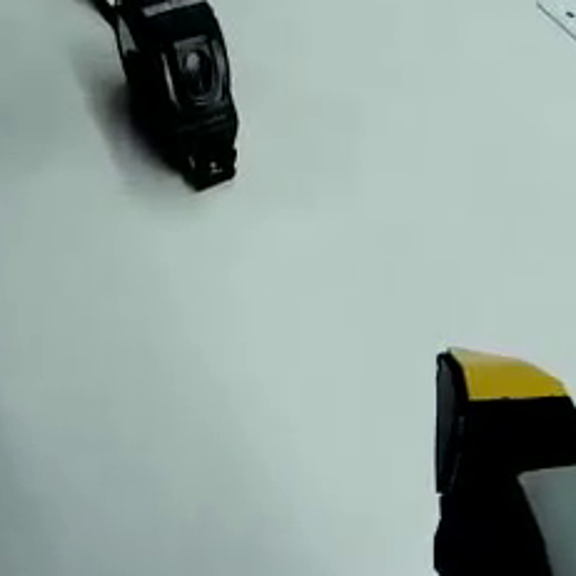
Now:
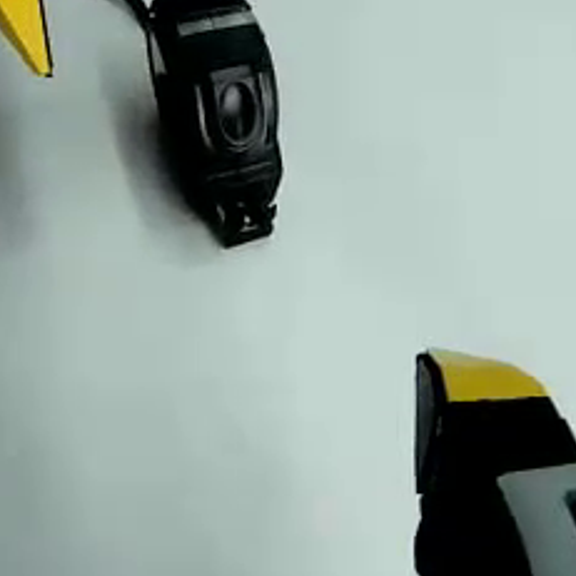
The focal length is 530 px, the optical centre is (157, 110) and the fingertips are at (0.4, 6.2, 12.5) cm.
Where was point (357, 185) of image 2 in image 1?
[305, 135]
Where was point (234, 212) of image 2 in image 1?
[202, 160]
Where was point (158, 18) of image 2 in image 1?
[124, 5]
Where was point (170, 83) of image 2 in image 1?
[139, 58]
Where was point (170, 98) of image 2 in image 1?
[139, 71]
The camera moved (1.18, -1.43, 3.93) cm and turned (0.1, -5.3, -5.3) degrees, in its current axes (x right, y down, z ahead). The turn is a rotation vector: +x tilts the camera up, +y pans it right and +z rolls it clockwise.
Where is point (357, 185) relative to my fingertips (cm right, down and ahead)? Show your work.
Match in image 1: (305, 135)
Lens distortion: too large to triangulate
Depth ~ 24.6 cm
Right of the camera ~ 9.9 cm
Down from the camera ~ 3.7 cm
From the fingertips = (right, down, depth) - fingertips = (9.9, 3.7, 24.6) - (0.4, 6.2, 12.5) = (9.5, -2.5, 12.1) cm
Between the fingers? no
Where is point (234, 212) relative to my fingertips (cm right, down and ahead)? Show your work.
Match in image 1: (202, 160)
Lens distortion: small
Corrected for the turn = (202, 160) rotated by (-0.1, 5.3, 5.3) degrees = (247, 168)
Disparity in y = 168 - 212 = -44 px
Pixels from centre = 168 - 110 = 58 px
Depth = (focal length * move down - pixels from centre * move ahead) / disparity = (530 * (-1.43) - 58 * 3.93) / (-44) = (-757.9 - 227.94) / (-44) = -985.84 / (-44) = 22.4 cm
Right of the camera = (x - centre x) * depth / focal length = (234 - 157) * 22.4 / 530 = 3.3 cm
Down from the camera = (y - centre y) * depth / focal length = (212 - 110) * 22.4 / 530 = 4.3 cm
From the fingertips = (right, down, depth) - fingertips = (3.3, 4.3, 22.4) - (0.4, 6.2, 12.5) = (2.9, -1.9, 9.9) cm
Between the fingers? no
